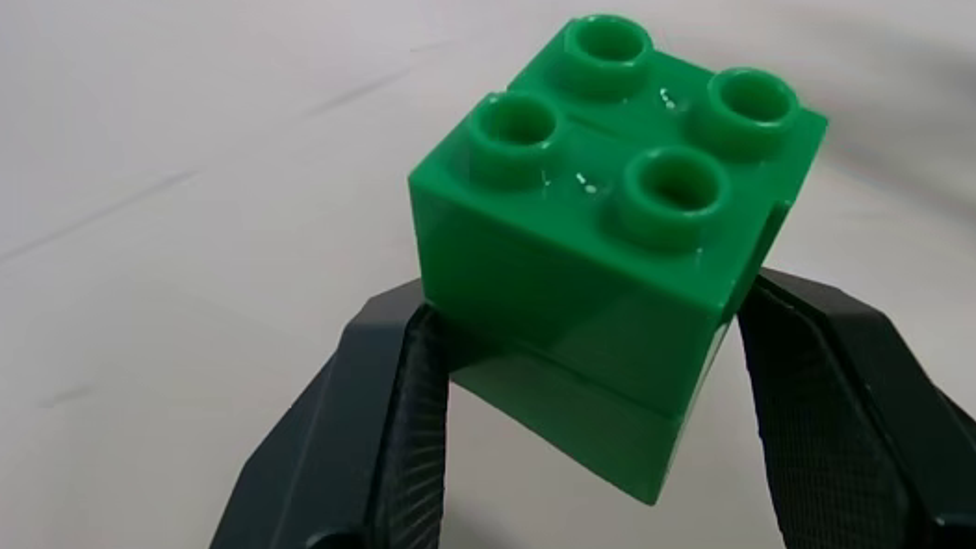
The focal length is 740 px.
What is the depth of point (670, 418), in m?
0.083
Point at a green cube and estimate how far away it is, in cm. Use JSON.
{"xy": [600, 208], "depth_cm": 7.5}
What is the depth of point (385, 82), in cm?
29.1
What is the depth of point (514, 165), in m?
0.074
